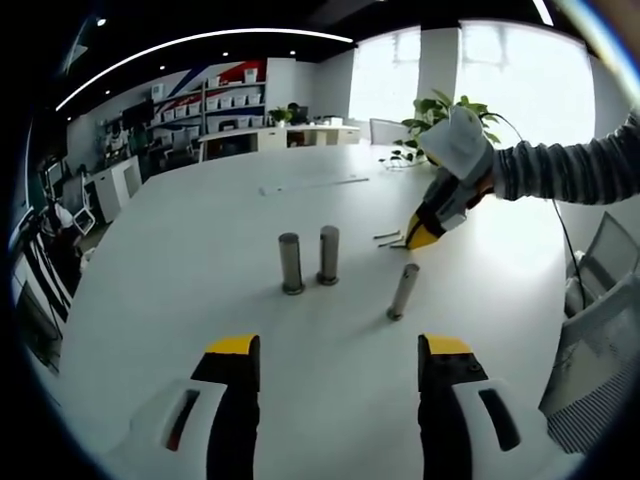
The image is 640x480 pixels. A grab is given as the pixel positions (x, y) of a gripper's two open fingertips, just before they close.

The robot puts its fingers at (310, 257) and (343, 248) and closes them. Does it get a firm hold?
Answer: Yes

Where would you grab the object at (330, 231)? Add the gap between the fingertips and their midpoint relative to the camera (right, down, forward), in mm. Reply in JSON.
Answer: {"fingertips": [[309, 254], [347, 256]], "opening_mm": 41, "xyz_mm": [-5, 12, 227]}

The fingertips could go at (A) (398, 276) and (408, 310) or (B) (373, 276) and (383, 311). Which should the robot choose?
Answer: A

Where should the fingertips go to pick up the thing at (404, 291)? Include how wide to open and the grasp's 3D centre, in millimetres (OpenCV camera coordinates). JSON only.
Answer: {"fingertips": [[385, 285], [421, 299]], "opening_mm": 36, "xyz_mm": [65, 45, 187]}

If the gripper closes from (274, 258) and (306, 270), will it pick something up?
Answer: Yes

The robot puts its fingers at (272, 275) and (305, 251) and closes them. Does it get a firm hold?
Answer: Yes

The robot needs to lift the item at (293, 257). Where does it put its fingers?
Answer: [[271, 265], [311, 262]]

